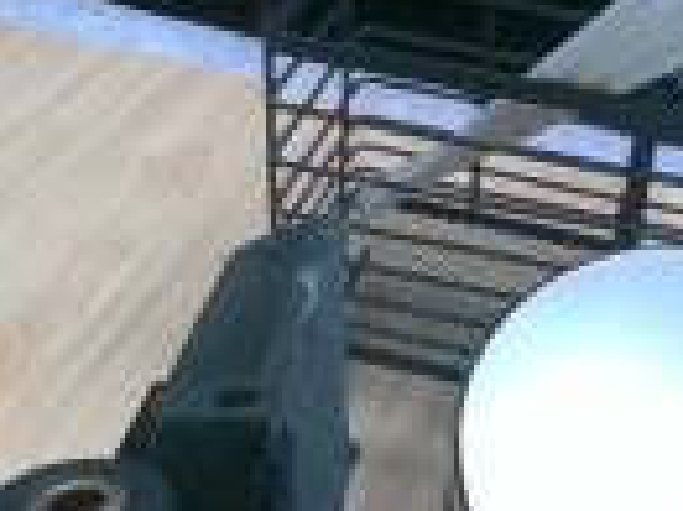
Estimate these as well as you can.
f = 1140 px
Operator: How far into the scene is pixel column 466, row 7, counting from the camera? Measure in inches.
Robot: 53.9 in
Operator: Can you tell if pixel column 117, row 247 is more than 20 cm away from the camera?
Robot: yes
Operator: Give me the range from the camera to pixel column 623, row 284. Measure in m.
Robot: 0.261 m
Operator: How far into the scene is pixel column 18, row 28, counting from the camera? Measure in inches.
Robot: 22.2 in
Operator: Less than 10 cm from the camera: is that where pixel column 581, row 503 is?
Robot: no
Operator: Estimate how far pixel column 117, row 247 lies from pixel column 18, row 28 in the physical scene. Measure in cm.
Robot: 18.5 cm
